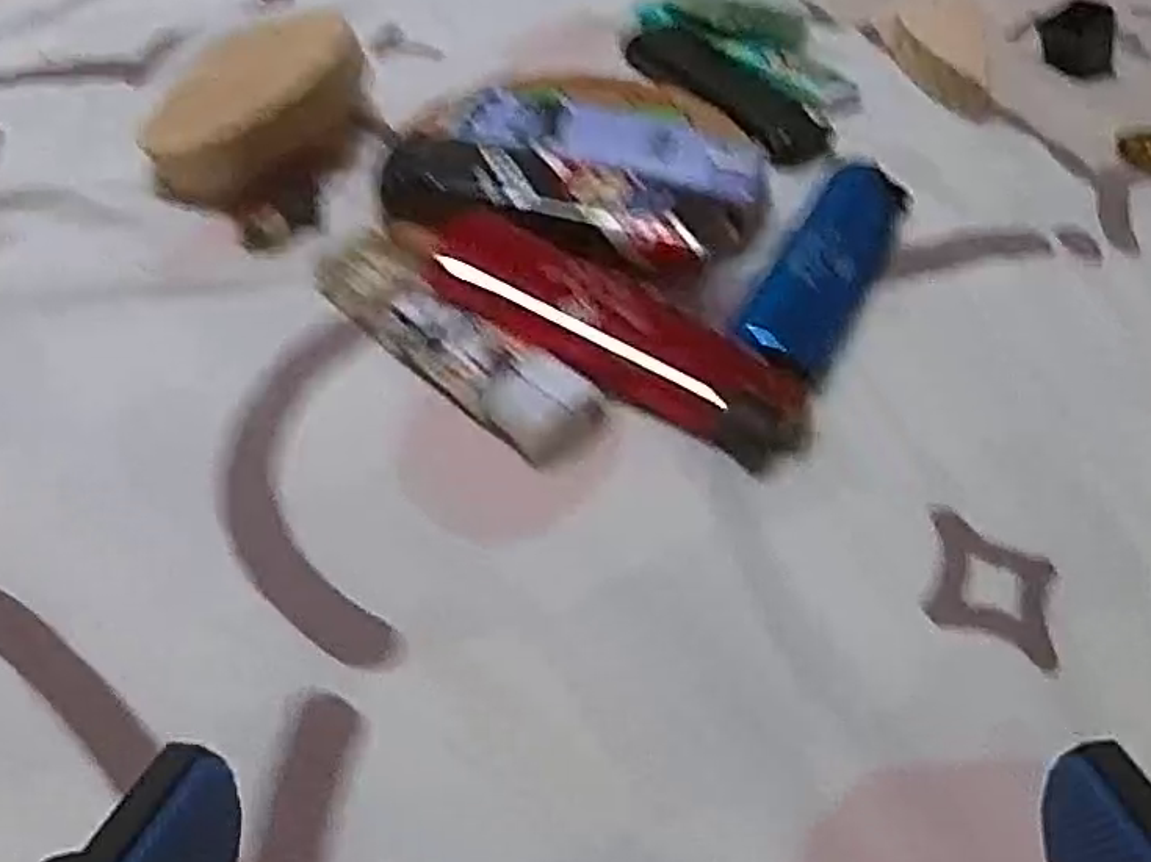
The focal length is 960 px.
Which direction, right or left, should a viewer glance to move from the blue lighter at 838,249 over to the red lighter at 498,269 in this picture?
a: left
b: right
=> a
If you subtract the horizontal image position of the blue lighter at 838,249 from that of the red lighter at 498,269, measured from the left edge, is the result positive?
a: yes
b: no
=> b
